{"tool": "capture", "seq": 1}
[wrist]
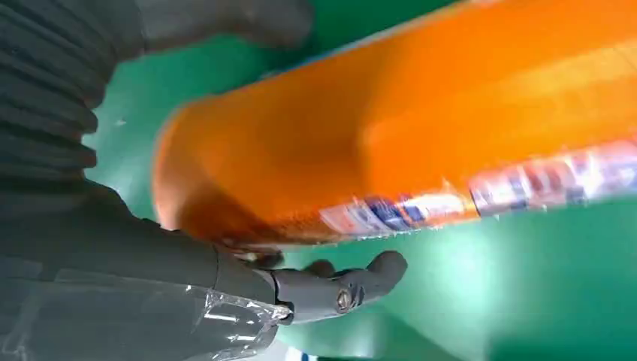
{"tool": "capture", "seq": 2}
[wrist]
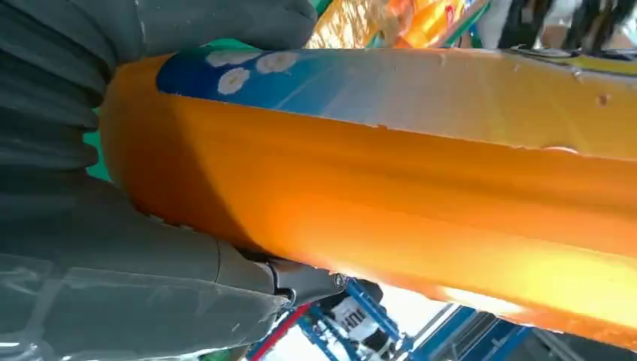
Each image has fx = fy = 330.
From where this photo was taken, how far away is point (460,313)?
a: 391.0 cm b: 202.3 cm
a
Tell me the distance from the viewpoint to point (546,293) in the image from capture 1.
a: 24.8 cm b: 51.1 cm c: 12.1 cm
a
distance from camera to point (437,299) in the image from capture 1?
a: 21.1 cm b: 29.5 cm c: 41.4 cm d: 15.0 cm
b
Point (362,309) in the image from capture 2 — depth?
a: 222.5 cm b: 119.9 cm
a
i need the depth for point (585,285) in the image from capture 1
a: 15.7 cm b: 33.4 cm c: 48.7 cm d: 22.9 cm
d
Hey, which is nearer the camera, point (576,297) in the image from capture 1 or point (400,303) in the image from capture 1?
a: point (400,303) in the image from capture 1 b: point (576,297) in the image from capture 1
b
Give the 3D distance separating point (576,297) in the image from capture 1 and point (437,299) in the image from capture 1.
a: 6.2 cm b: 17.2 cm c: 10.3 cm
c
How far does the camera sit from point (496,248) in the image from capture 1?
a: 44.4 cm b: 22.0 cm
b
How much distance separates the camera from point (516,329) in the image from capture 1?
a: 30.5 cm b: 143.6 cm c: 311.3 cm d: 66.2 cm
a
